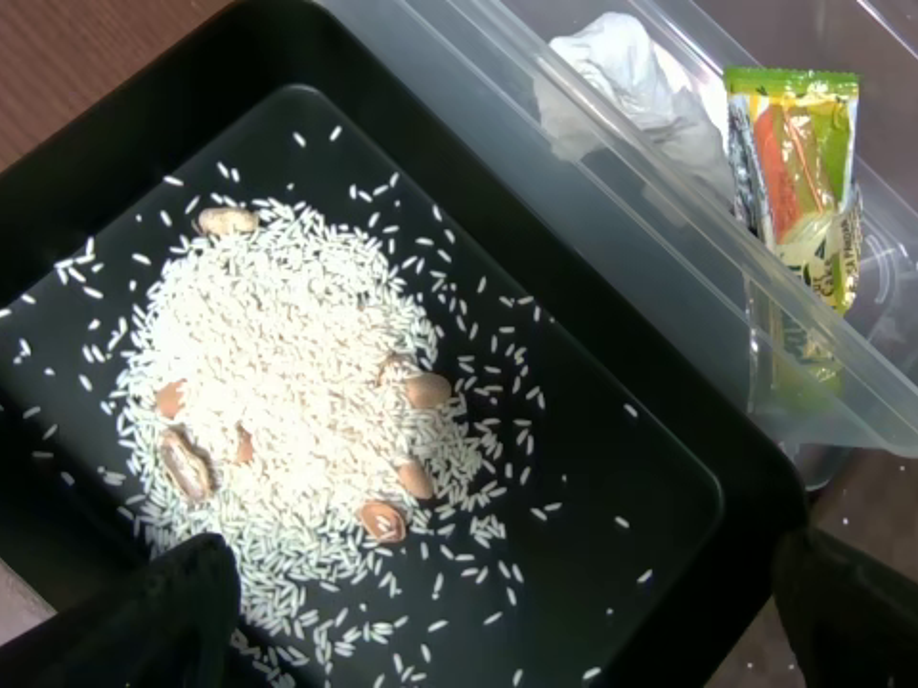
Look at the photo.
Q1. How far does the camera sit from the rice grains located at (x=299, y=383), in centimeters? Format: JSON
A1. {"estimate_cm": 22.6}

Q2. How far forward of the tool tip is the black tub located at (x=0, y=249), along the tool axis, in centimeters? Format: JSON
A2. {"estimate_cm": 12.5}

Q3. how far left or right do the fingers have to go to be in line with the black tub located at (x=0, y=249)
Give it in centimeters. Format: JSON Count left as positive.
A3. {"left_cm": 16.5}

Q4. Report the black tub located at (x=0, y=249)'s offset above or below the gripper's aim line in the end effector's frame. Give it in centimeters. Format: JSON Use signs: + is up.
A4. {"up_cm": 1.2}

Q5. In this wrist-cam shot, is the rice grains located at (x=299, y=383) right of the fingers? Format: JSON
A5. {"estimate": false}

